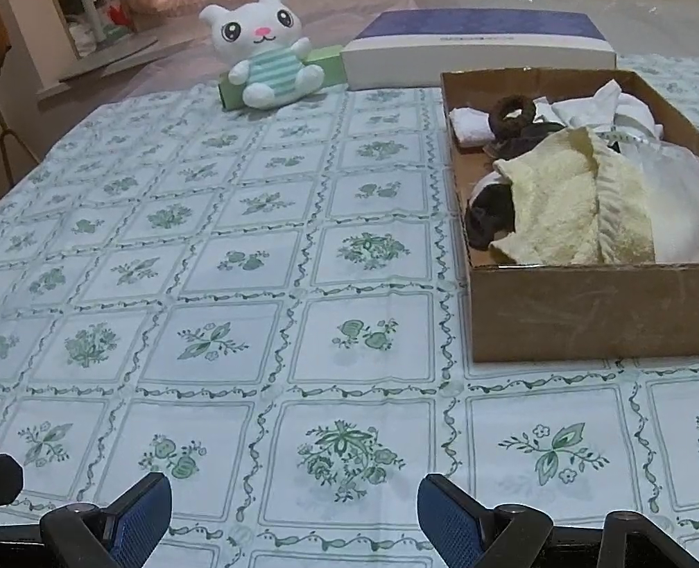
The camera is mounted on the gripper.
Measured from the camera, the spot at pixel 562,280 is 0.241 m away.
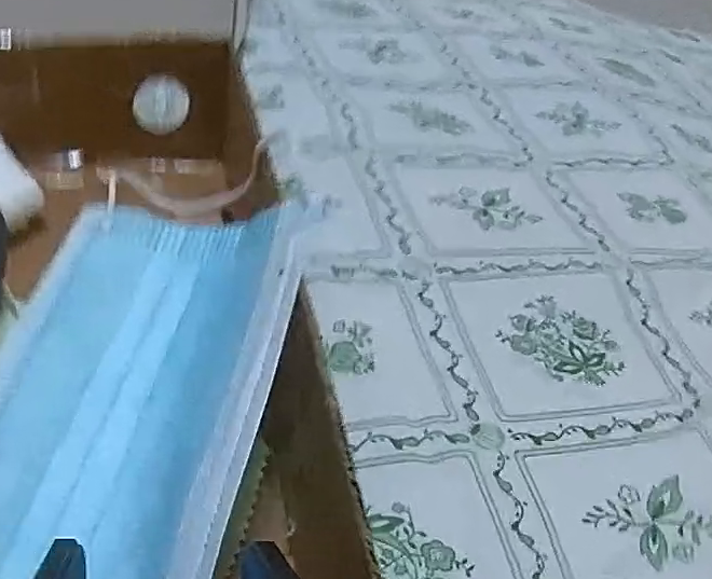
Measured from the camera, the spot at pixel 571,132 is 0.465 m away.
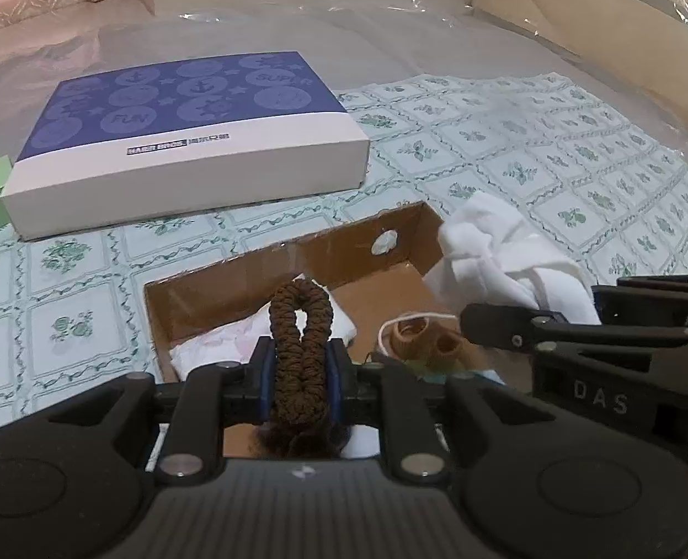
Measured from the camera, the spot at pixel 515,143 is 0.517 m away.
